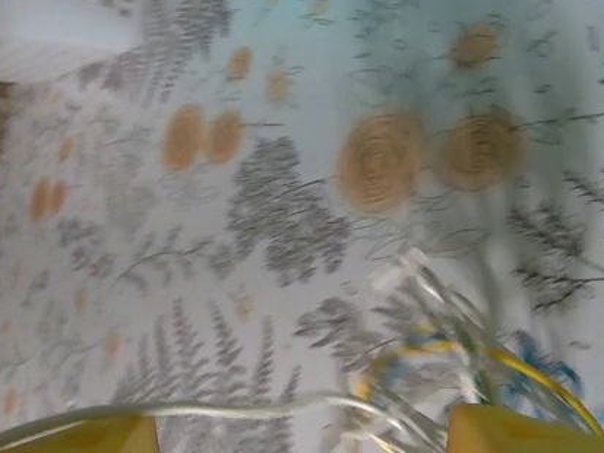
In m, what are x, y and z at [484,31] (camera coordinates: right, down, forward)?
(0.063, -0.067, 0.195)

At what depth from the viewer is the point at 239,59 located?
299mm

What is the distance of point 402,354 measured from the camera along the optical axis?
0.197 m

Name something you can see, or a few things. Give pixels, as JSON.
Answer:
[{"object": "cables", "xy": [455, 380]}]

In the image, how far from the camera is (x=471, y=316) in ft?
0.594

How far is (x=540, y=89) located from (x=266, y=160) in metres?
0.129

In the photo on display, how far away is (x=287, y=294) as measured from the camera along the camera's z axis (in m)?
0.243

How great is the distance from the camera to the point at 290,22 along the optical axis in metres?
0.273

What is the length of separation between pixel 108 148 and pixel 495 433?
0.365 meters

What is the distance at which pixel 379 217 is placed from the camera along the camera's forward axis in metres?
0.214

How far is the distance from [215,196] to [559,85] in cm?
17.4

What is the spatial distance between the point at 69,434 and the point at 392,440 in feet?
0.433

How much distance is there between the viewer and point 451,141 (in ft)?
0.648

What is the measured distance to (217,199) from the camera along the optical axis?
29.1 centimetres

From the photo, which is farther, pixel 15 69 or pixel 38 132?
pixel 38 132

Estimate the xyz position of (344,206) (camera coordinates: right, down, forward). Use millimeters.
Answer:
(17, -8, 228)

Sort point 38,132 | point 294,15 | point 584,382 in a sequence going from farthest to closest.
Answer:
point 38,132 > point 294,15 > point 584,382

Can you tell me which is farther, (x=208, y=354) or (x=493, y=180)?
(x=208, y=354)
